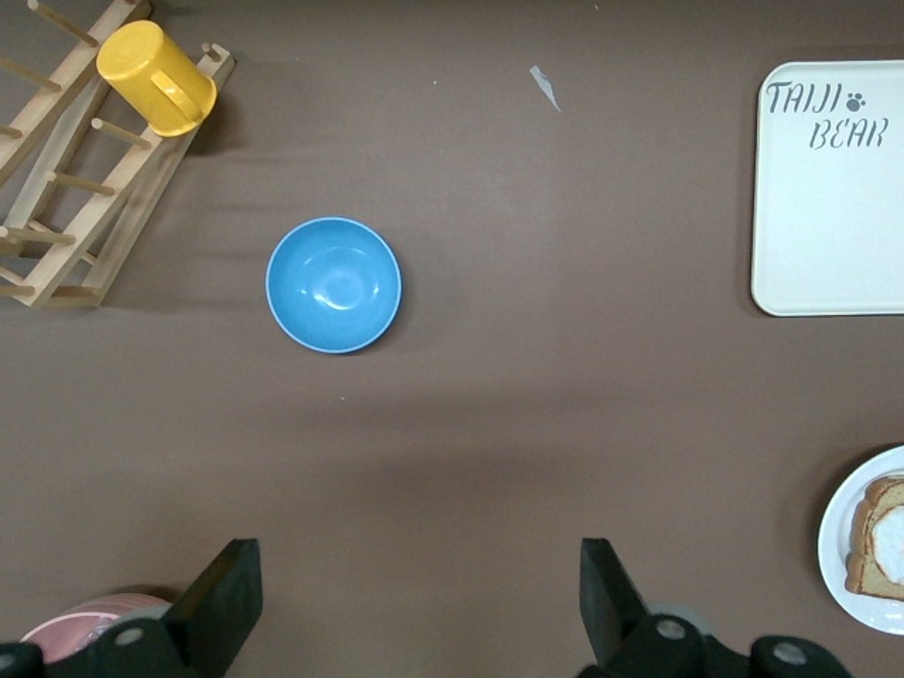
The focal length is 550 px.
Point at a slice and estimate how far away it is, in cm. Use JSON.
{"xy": [877, 536], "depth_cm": 59.8}
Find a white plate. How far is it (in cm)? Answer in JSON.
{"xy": [829, 119], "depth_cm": 57.5}
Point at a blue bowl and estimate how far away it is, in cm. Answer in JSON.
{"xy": [334, 278], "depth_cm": 57.9}
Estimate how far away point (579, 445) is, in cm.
61.3
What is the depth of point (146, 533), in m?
0.621
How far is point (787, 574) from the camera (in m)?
0.634
